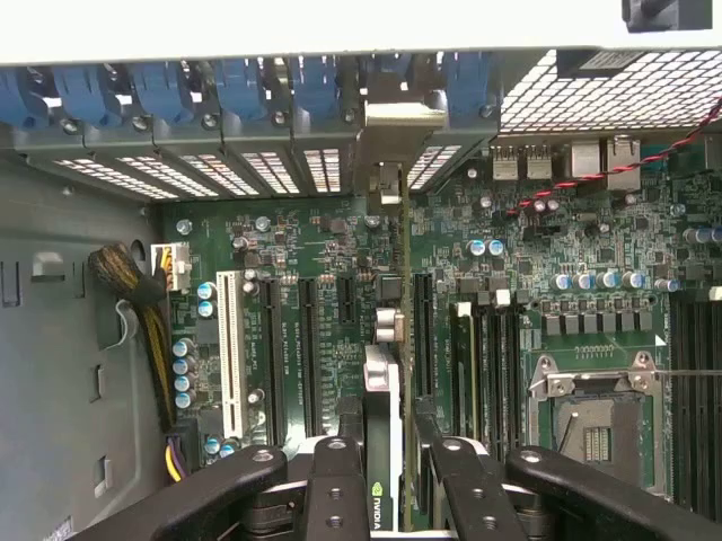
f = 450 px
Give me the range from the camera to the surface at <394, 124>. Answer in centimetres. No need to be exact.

The surface at <394, 124> is at a depth of 12 centimetres.

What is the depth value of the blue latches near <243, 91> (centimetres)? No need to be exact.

From the viewpoint of this photo, the blue latches near <243, 91> is 12 centimetres away.

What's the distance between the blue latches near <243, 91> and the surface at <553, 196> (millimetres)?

A string stretched from the blue latches near <243, 91> to the surface at <553, 196> would measure 184 millimetres.

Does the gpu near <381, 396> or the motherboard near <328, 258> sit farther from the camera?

Of the gpu near <381, 396> and the motherboard near <328, 258>, the more distant from the viewpoint is the motherboard.

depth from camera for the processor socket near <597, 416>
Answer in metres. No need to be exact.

From the viewpoint of this photo, the processor socket near <597, 416> is 0.24 metres away.

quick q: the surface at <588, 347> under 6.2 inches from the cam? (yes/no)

No.

